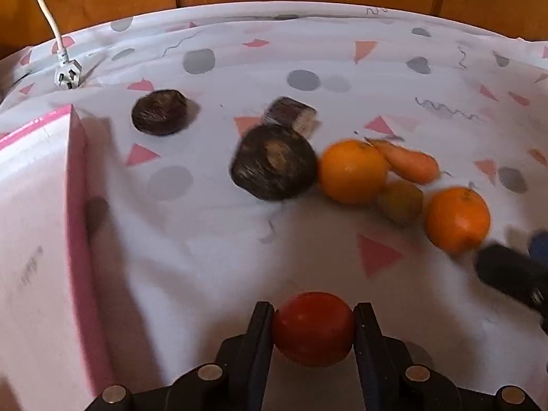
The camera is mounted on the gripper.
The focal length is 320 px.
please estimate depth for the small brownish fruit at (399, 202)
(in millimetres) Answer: approximately 175 millimetres
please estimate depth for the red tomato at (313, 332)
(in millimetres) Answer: approximately 103 millimetres
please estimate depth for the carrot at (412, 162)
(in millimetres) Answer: approximately 195 millimetres
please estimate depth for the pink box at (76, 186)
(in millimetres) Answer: approximately 146 millimetres
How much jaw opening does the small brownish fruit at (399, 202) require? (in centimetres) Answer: approximately 2.6 centimetres
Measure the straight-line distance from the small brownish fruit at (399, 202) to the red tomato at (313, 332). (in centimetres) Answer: approximately 10.0 centimetres
